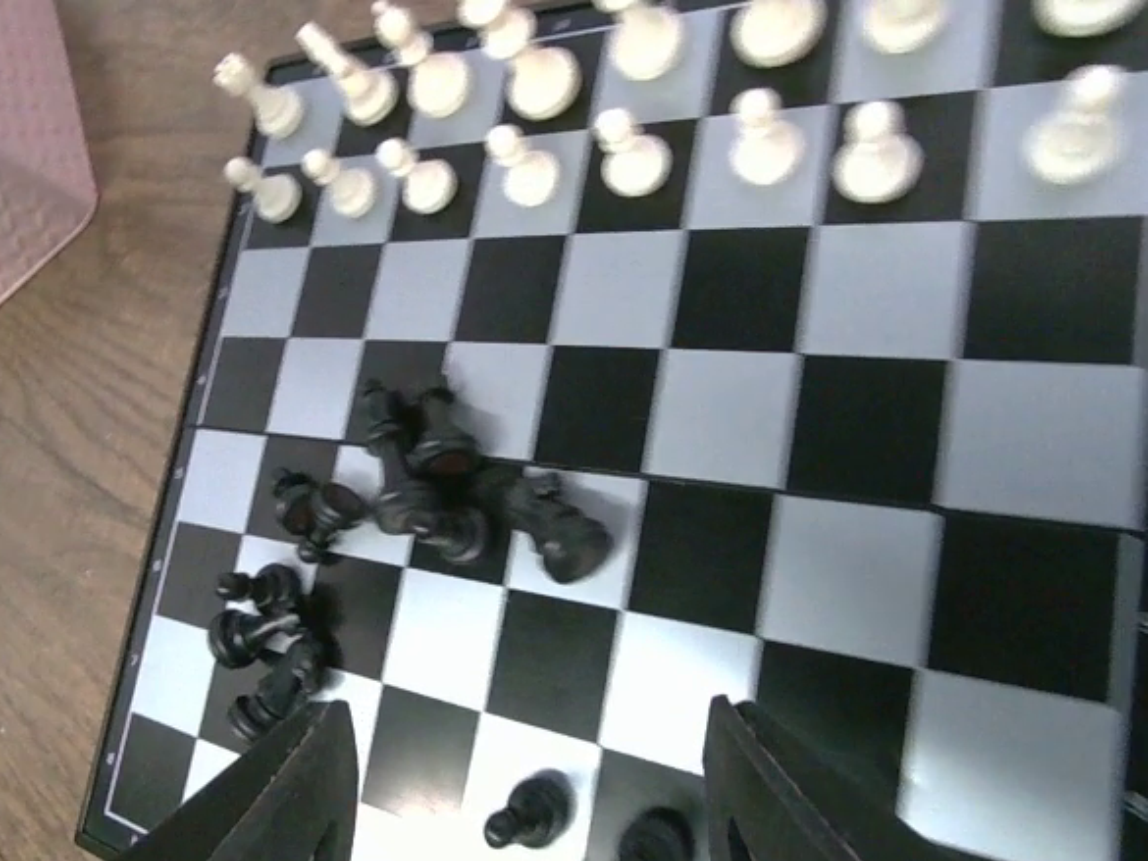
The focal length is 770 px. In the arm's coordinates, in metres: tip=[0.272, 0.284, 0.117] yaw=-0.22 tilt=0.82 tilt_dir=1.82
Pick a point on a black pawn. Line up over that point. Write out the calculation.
Black pawn: at (658, 844)
Where the gripper would land: (695, 719)
Error right in the image ~ -0.007 m
Error up in the image ~ -0.024 m
Image right, in the arm's axes = (cos(yaw), sin(yaw)) = (cos(-0.22), sin(-0.22)) = (0.976, -0.218)
Image up, in the arm's axes = (-sin(yaw), cos(yaw)) = (0.218, 0.976)
Move = error right * image right + error up * image up = -0.007 * (0.976, -0.218) + (-0.024) * (0.218, 0.976) = (-0.012, -0.022) m
Target = tip + move = (0.272, 0.284) + (-0.012, -0.022) = (0.260, 0.262) m
Distance to move = sqrt((-0.012)**2 + (-0.022)**2) = 0.025 m
Lined up to begin with (within 0.02 m)? 0.025 >= 0.02, so no
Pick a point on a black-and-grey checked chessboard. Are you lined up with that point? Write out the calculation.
Black-and-grey checked chessboard: at (848, 426)
Where the gripper would land: (695, 719)
Error right in the image ~ 0.037 m
Error up in the image ~ 0.063 m
Image right, in the arm's axes = (cos(yaw), sin(yaw)) = (cos(-0.22), sin(-0.22)) = (0.976, -0.218)
Image up, in the arm's axes = (-sin(yaw), cos(yaw)) = (0.218, 0.976)
Move = error right * image right + error up * image up = 0.037 * (0.976, -0.218) + 0.063 * (0.218, 0.976) = (0.050, 0.053) m
Target = tip + move = (0.272, 0.284) + (0.050, 0.053) = (0.322, 0.337) m
Distance to move = sqrt(0.050**2 + 0.053**2) = 0.073 m
Lined up (within 0.02 m)? 0.073 >= 0.02, so no
